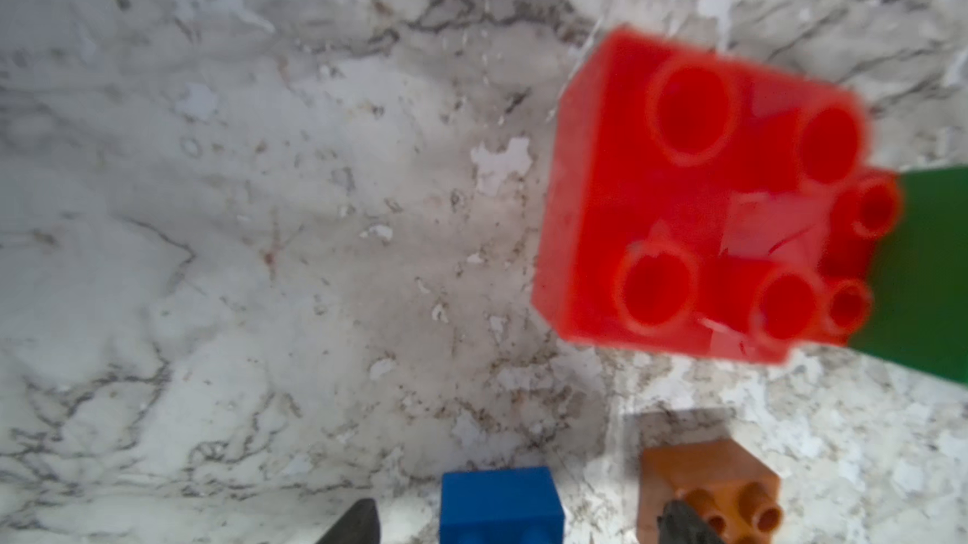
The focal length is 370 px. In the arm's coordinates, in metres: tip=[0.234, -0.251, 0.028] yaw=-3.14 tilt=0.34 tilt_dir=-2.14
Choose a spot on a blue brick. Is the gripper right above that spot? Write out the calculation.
Blue brick: at (499, 540)
Where the gripper would land: (516, 515)
Gap right in the picture ≈ -0.005 m
Gap up in the picture ≈ -0.003 m
Picture right, in the arm's axes = (cos(yaw), sin(yaw)) = (cos(-3.14), sin(-3.14)) = (-1.000, -0.002)
Picture up, in the arm's axes = (-sin(yaw), cos(yaw)) = (0.002, -1.000)
Move = gap right × picture right + gap up × picture up = -0.005 × (-1.000, -0.002) + (-0.003) × (0.002, -1.000) = (0.005, 0.003) m
New position = tip + move = (0.234, -0.251) + (0.005, 0.003) = (0.239, -0.248) m
Distance to move = √(0.005² + 0.003²) = 0.006 m
Lined up (within 0.02 m)? 0.006 < 0.02, so yes
